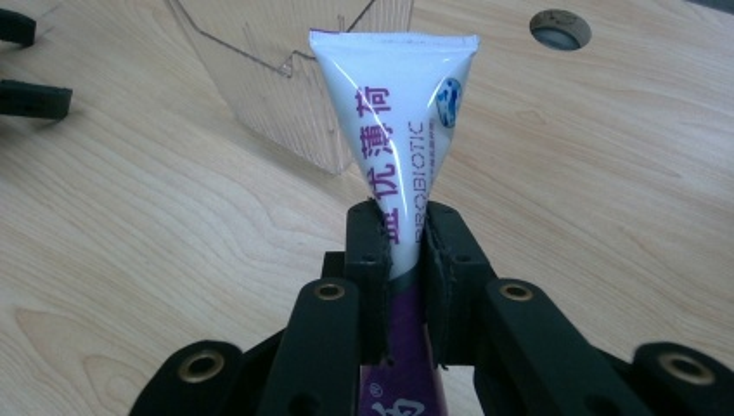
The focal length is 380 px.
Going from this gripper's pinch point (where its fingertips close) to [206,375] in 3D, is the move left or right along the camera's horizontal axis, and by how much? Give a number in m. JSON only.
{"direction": "left", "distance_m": 0.033}

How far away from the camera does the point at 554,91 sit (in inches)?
11.18

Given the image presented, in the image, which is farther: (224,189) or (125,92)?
(125,92)

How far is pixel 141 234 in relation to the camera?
24.0 centimetres

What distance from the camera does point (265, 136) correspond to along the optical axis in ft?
0.887

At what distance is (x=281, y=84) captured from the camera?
18.9cm

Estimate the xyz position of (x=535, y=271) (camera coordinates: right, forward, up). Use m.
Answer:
(0.101, 0.225, -0.038)

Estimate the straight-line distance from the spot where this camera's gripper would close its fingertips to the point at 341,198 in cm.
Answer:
13.9

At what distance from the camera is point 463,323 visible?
0.256ft

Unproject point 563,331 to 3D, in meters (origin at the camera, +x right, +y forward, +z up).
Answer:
(0.031, 0.060, -0.020)

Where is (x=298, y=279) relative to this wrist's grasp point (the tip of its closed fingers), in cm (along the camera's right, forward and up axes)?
(-4.9, 11.3, -3.7)

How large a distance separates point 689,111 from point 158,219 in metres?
0.381

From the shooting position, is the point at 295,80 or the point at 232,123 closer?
the point at 295,80

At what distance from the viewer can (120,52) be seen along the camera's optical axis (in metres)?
0.311

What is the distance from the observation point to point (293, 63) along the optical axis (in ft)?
0.549

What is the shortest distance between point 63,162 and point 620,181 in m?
0.386

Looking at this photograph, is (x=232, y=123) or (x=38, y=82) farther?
(x=38, y=82)

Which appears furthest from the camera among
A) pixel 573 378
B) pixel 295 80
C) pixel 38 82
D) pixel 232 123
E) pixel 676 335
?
pixel 38 82

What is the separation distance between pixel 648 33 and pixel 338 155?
11.12 inches

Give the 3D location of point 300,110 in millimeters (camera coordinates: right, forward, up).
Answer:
(-35, 201, 52)

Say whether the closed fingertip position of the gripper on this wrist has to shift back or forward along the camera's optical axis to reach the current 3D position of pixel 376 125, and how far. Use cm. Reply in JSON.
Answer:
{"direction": "back", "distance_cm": 2.7}

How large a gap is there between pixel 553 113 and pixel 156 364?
0.304 meters

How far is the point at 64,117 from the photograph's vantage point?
0.917ft

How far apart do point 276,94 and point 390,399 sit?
16.3cm

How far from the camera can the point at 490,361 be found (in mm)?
71

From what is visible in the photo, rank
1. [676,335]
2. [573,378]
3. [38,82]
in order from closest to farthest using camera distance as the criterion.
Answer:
[573,378], [676,335], [38,82]

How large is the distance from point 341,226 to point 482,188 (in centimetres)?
9.6
